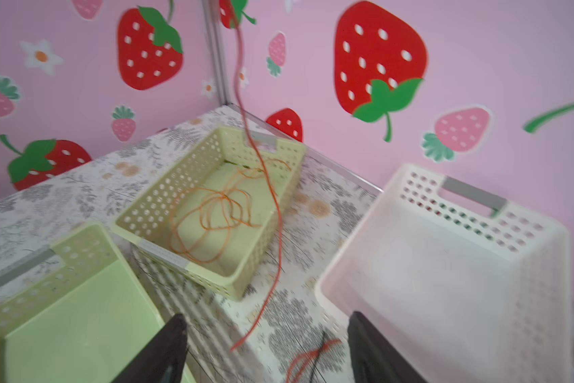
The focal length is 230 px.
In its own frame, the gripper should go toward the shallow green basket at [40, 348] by 12 in left and 8 in down.
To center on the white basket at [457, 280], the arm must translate right.
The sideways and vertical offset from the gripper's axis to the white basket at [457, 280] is 11 in right and 7 in down.
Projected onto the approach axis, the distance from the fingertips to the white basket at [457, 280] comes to 7 in.
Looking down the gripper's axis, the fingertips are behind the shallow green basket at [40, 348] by 5 in.
